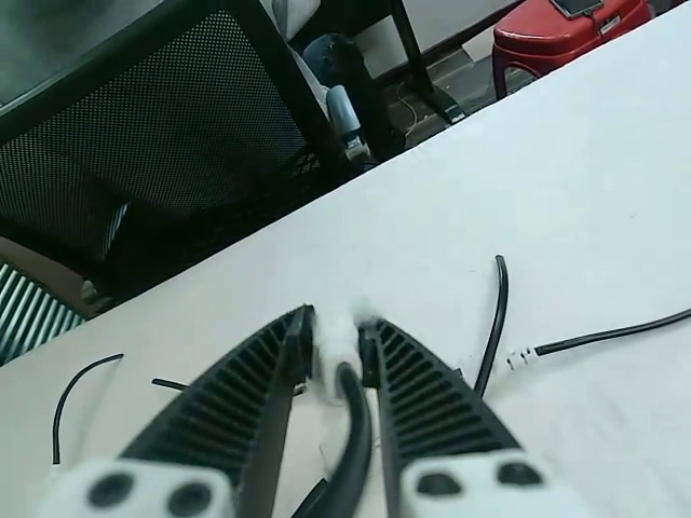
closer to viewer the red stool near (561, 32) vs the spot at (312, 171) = the spot at (312, 171)
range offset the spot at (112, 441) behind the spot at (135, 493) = 28.0 centimetres
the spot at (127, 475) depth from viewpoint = 7.5 centimetres
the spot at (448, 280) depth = 30.8 centimetres
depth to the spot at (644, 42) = 36.5 centimetres
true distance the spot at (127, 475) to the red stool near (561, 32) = 80.2 centimetres
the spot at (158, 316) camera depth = 41.9 centimetres
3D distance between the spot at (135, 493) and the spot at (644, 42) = 43.4 centimetres
